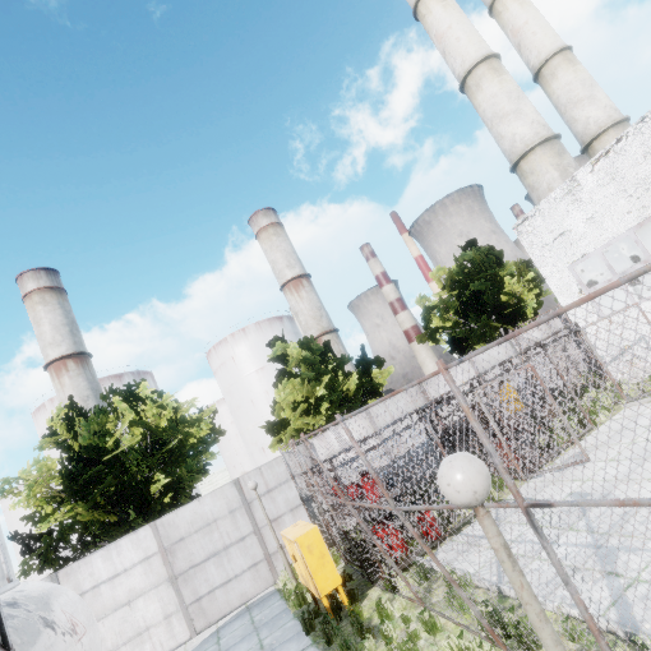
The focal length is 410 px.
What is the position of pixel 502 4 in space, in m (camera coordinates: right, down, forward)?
(12.22, -22.12, 27.98)

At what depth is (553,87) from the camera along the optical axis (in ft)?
87.8

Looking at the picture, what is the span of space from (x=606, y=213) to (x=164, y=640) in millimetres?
20498

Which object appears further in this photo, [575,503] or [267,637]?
[267,637]

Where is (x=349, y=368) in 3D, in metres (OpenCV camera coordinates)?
(3.87, 7.01, 66.08)

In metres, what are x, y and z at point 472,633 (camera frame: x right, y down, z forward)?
(2.37, 4.96, 6.48)

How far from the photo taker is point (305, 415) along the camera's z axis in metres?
17.5

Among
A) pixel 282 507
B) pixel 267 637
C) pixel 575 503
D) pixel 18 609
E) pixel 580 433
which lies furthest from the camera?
pixel 282 507

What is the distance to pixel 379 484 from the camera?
20.0ft

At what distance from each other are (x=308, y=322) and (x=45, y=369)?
37852mm

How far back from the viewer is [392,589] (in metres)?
8.99

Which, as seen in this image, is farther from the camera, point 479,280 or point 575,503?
point 479,280

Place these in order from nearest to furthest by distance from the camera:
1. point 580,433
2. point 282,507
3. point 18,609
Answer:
1. point 18,609
2. point 580,433
3. point 282,507

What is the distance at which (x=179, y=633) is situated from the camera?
1282 cm

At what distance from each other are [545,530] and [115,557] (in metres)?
12.6

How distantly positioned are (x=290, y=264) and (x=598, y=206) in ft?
190

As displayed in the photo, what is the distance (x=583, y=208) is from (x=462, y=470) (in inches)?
646

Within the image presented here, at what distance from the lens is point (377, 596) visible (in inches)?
369

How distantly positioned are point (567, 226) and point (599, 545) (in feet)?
41.8

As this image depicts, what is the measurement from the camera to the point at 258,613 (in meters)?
12.1

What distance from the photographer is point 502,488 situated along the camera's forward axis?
1163 cm

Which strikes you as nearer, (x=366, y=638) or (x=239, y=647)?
(x=366, y=638)

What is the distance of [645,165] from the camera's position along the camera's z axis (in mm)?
13003
